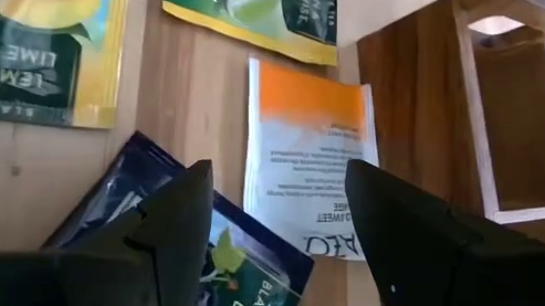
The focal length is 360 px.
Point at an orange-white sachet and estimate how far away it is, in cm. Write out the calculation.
Position in the image: (310, 161)
Opposite edges: (304, 74), (304, 251)
Size in pixels = 251 - 74 = 177 px
Real size ≈ 7.0 cm
Distance = focal length * real size / size in pixels = 360 * 7.0 / 177 = 14.2 cm
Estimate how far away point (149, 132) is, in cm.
11.7
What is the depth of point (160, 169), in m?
0.114
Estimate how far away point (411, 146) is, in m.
0.148
